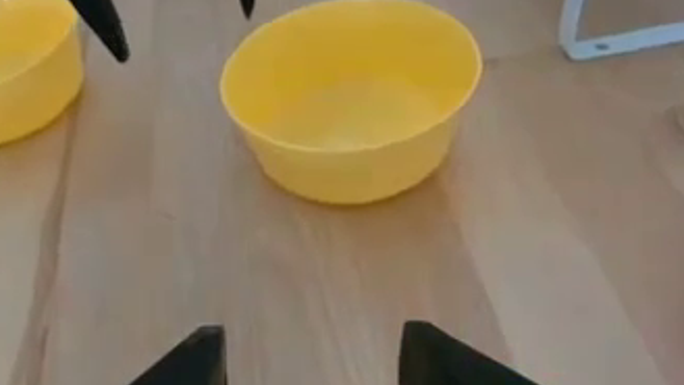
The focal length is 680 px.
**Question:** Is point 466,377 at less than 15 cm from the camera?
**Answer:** yes

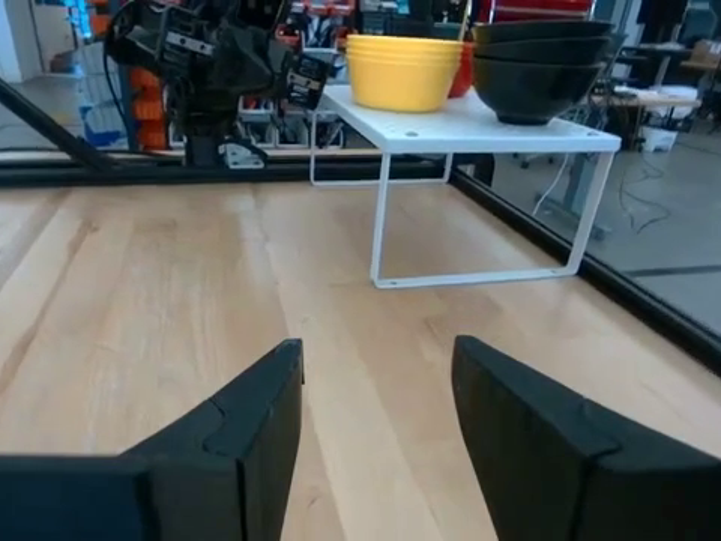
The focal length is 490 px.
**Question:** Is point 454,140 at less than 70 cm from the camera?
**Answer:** yes

